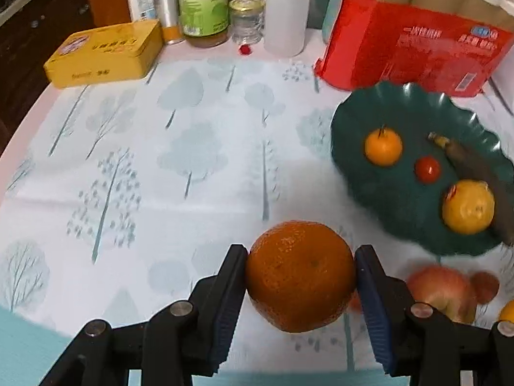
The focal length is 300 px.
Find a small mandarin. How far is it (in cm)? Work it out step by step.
Location: (384, 145)
Edges: (383, 127), (383, 166)
Apparent span = 166 - 127 = 39 px
Real span: about 4.0 cm
Distance from the camera = focal length * real span / apparent span = 300 * 4.0 / 39 = 30.8 cm
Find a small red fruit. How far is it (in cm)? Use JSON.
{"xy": [485, 283], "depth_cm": 22.0}
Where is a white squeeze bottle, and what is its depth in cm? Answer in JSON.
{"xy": [284, 14], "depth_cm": 36.9}
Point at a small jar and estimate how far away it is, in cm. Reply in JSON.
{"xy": [247, 19], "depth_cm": 40.5}
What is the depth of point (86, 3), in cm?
115.9
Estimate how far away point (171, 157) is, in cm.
29.7
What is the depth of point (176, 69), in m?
0.388
